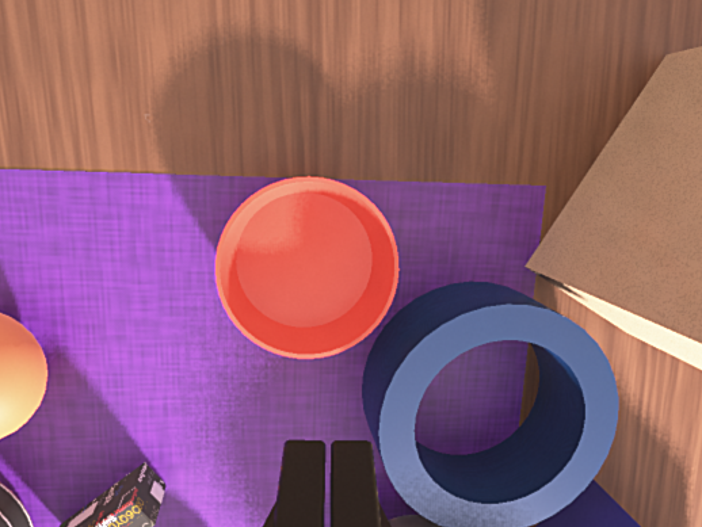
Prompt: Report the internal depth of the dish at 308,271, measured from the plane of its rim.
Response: 1 inch

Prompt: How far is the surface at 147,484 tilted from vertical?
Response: 0°

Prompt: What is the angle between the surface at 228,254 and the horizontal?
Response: 76°

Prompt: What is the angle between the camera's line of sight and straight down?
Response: 12°

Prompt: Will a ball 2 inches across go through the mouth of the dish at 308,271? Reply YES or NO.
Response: YES

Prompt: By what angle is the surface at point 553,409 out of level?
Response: 90°

